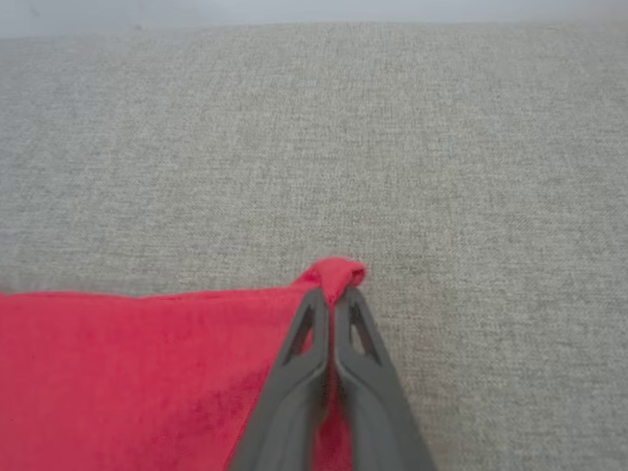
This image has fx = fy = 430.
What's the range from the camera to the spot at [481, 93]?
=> Depth: 0.178 metres.
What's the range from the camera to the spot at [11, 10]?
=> Depth: 0.415 metres.
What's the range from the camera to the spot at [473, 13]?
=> Depth: 0.373 metres.
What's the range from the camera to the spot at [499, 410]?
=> Depth: 0.100 metres.
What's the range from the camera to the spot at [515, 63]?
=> Depth: 0.192 metres.
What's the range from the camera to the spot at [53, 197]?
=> Depth: 0.161 metres.
